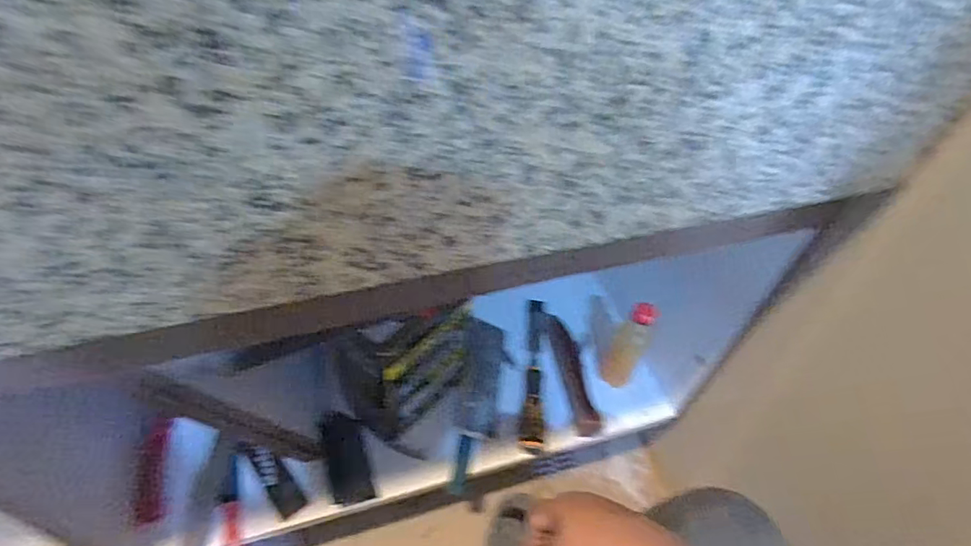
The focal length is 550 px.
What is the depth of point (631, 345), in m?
0.783
